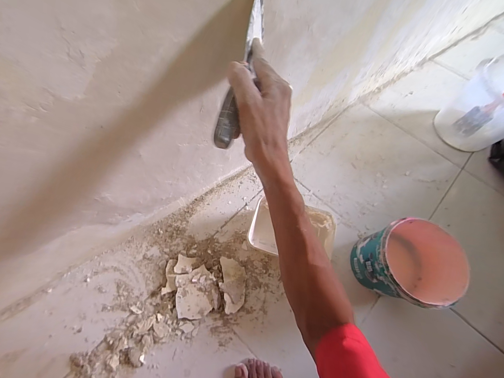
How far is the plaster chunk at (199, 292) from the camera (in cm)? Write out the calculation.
Endpoints: (200, 265), (200, 318)
Actual size: about 12.4 cm
Apparent size = 318 - 265 = 53 px
Focal length: about 220 px
Depth = focal length * actual size / apparent size = 220 * 12.4 / 53 = 51.5 cm
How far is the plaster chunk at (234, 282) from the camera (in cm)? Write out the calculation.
Endpoints: (231, 258), (229, 314)
Actual size: about 13.3 cm
Apparent size = sqrt((231 - 229)^2 + (314 - 258)^2) = 56 px
Depth = focal length * actual size / apparent size = 220 * 13.3 / 56 = 52.2 cm
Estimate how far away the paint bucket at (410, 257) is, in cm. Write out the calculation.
Endpoints: (350, 262), (468, 262)
Actual size: about 26.1 cm
Apparent size = 468 - 350 = 118 px
Depth = focal length * actual size / apparent size = 220 * 26.1 / 118 = 48.7 cm
